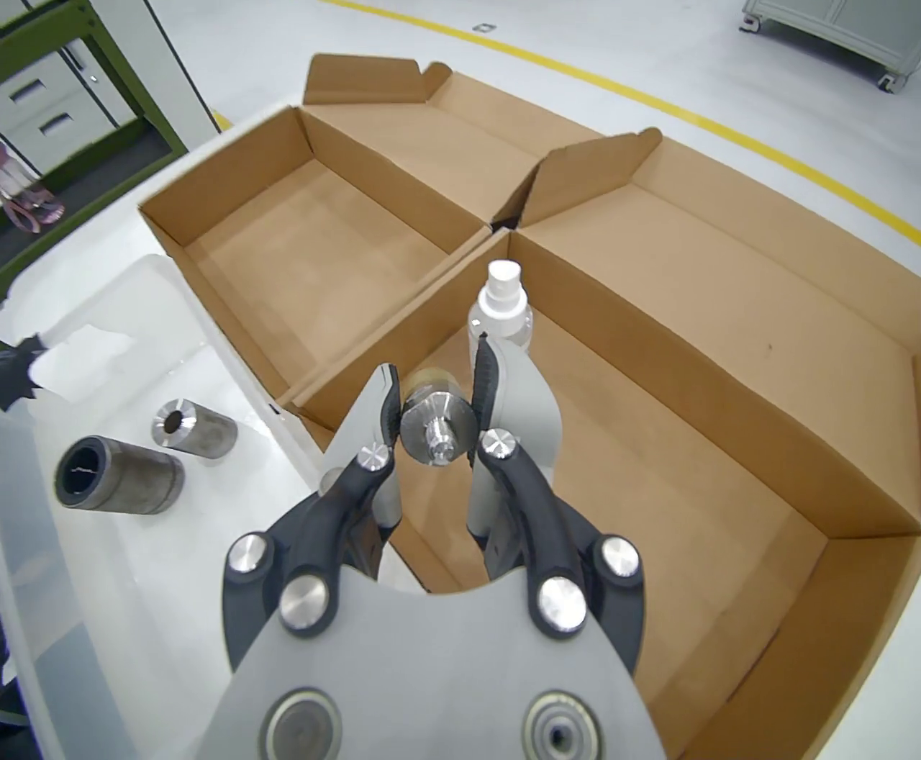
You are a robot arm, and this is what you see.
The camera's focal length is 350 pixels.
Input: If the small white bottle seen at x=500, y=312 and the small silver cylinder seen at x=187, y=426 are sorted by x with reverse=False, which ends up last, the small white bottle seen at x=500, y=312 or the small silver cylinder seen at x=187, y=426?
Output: the small white bottle
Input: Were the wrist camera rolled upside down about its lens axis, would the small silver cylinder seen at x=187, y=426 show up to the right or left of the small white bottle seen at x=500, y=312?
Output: right
